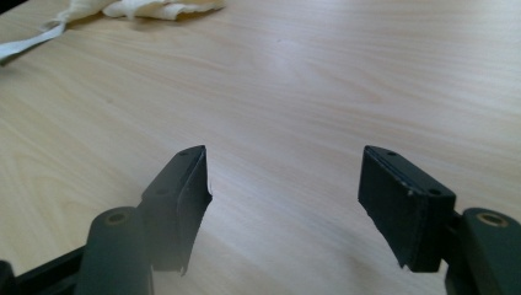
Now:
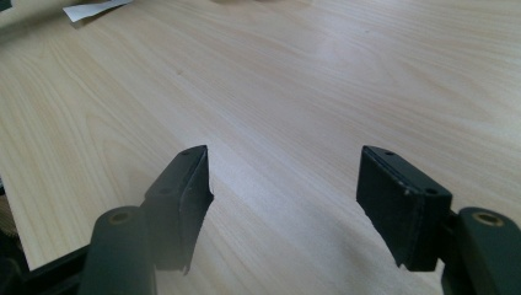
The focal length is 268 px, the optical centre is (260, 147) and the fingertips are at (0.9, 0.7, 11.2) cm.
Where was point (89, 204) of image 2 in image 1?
[21, 243]
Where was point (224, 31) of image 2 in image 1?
[151, 57]
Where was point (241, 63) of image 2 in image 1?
[169, 84]
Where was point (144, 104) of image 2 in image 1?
[75, 136]
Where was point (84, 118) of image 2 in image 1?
[12, 159]
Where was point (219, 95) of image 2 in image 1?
[149, 117]
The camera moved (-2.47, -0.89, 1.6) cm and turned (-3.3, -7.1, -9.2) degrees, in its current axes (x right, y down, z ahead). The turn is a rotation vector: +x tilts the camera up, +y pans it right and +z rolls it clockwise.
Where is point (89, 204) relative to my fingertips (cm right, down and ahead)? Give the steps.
In image 1: (21, 243)
Lens distortion: small
Without the rotation = (21, 243) rotated by (3.3, 7.1, 9.2) degrees = (68, 185)
Shift in x = 68 - 89 = -21 px
Pixels from centre = 68 - 260 = -192 px
Depth = (focal length * move right - pixels from centre * move ahead) / shift = (268 * (-2.47) - (-192) * 1.6) / (-21) = (-661.96 - (-307.2)) / (-21) = -354.76 / (-21) = 16.9 cm
Right of the camera ≈ -10.9 cm
Down from the camera ≈ 3.7 cm
From the fingertips = (right, down, depth) - fingertips = (-10.9, 3.7, 16.9) - (0.9, 0.7, 11.2) = (-11.8, 3.0, 5.7) cm
Would the fingertips close on that exact spot? no
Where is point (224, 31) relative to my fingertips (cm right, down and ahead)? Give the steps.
In image 1: (151, 57)
Lens distortion: small
Without the rotation = (151, 57) rotated by (3.3, 7.1, 9.2) degrees = (202, 30)
Shift in x = 202 - 224 = -22 px
Pixels from centre = 202 - 260 = -58 px
Depth = (focal length * move right - pixels from centre * move ahead) / shift = (268 * (-2.47) - (-58) * 1.6) / (-22) = (-661.96 - (-92.8)) / (-22) = -569.16 / (-22) = 25.9 cm
Right of the camera = (x - centre x) * depth / focal length = (224 - 260) * 25.9 / 268 = -3.5 cm
Down from the camera = (y - centre y) * depth / focal length = (31 - 147) * 25.9 / 268 = -11.2 cm
From the fingertips = (right, down, depth) - fingertips = (-3.5, -11.2, 25.9) - (0.9, 0.7, 11.2) = (-4.4, -11.9, 14.7) cm
Would the fingertips close on that exact spot? no
